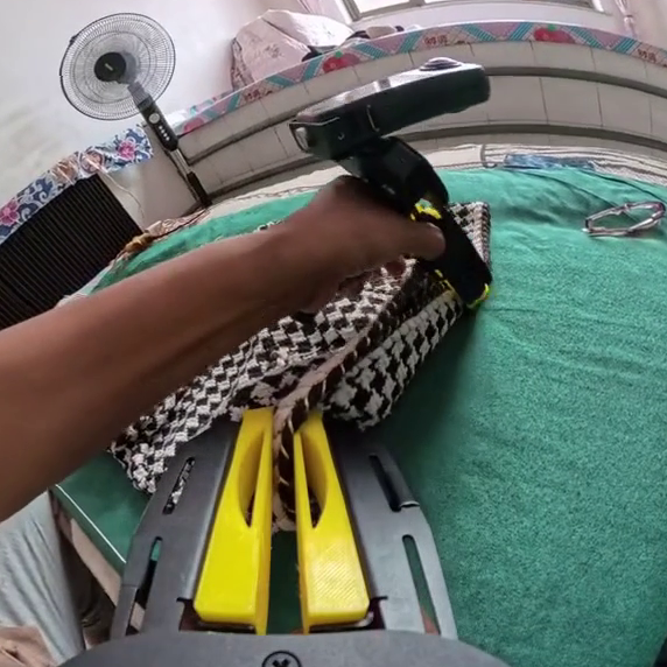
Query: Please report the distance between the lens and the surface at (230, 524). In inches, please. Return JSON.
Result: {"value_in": 2.6}
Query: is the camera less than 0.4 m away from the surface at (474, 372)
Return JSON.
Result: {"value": true}
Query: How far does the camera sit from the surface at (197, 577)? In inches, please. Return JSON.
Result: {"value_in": 2.0}
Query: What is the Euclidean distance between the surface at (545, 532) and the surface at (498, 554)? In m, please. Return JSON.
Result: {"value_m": 0.033}
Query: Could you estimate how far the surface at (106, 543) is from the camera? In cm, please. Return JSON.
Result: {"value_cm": 23.2}
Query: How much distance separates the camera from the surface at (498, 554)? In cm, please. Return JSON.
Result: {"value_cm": 15.4}
